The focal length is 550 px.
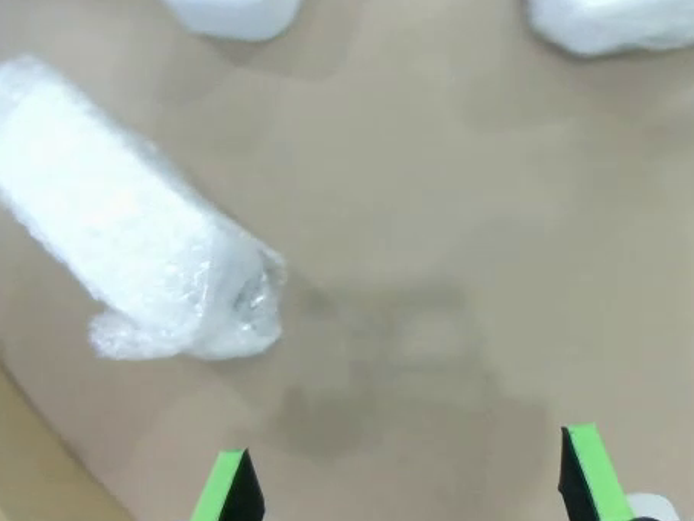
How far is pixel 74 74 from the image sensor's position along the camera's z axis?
0.991ft

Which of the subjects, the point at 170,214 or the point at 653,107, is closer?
the point at 170,214

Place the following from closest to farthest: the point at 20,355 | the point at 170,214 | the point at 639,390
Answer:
the point at 170,214
the point at 639,390
the point at 20,355

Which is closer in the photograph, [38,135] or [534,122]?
[38,135]

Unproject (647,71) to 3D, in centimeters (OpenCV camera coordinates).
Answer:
(16.8, -11.2, 27.3)

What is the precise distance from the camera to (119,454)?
0.270 metres

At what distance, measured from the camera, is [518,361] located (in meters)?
0.260

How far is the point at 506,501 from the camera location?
9.91 inches

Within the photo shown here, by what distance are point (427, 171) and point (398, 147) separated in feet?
0.064

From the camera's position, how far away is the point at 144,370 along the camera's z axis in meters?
0.275

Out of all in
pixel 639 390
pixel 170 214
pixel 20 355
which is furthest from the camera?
pixel 20 355

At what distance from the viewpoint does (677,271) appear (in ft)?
0.848

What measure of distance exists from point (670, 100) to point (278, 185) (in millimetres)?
223

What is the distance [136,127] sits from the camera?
0.293 m

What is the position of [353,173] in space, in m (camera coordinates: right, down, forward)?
(0.003, -0.044, 0.278)

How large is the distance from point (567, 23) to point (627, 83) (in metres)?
0.060

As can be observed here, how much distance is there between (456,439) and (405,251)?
0.096 metres

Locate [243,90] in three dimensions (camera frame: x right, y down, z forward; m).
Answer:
(-0.057, -0.092, 0.290)

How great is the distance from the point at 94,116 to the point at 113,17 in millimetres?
133

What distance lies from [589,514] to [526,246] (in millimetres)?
181

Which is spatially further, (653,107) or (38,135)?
(653,107)

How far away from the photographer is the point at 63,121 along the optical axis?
0.703 ft

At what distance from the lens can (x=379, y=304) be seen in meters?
0.269
